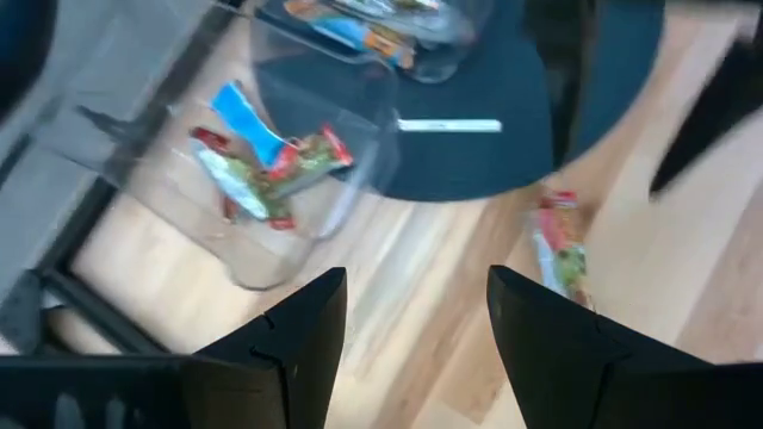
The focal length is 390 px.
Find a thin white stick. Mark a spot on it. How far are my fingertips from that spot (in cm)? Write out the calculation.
Where the fingertips would meet: pixel (420, 286), depth ≈ 11.0 cm
Thin white stick: pixel (447, 125), depth ≈ 34.2 cm
Ahead = object depth − fingertip depth = 34.2 − 11.0 = 23.2 cm
Right of the fingertips ≈ 4.6 cm
Down from the fingertips ≈ -10.1 cm
Distance = √(ahead² + right² + down²) = √(23.2² + 4.6² + (-10.1)²) = 25.7 cm
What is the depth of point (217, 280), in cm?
34.9
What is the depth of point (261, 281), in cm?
34.2
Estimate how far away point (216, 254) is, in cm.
35.5
